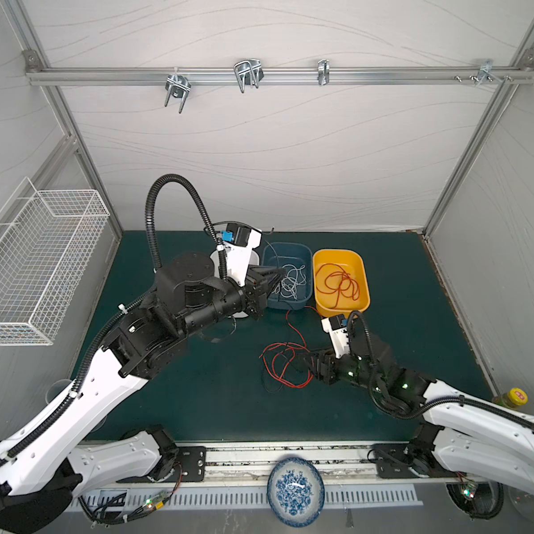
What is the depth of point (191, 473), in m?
0.735
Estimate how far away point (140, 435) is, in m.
0.634
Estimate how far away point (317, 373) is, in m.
0.718
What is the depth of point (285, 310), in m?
1.009
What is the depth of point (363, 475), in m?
0.743
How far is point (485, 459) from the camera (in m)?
0.558
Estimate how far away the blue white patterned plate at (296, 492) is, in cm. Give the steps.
Edges: (267, 492), (325, 492)
Real span: about 12.3 cm
Span in the image = 325 - 267 = 58 px
Focal length: about 330 px
Depth = focal length * real span / span in the image = 330 * 12.3 / 58 = 70.0 cm
